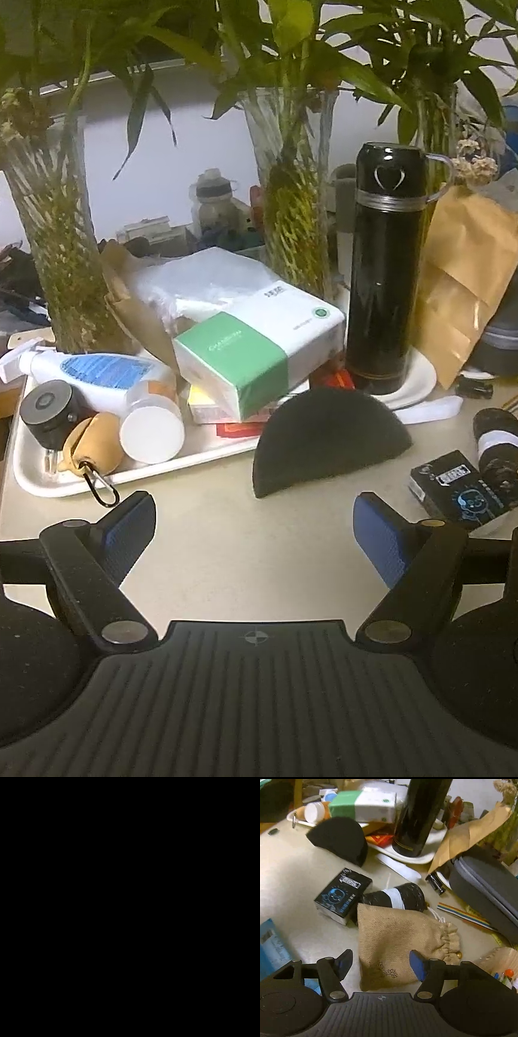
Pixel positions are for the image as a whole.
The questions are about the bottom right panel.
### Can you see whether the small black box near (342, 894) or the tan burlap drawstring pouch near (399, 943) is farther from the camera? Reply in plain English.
The small black box, I'd say.

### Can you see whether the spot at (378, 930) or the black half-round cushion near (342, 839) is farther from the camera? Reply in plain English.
The black half-round cushion near (342, 839), I'd say.

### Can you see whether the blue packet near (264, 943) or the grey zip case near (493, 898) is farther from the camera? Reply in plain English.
The grey zip case, I'd say.

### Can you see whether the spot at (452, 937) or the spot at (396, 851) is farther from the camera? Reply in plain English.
The spot at (396, 851), I'd say.

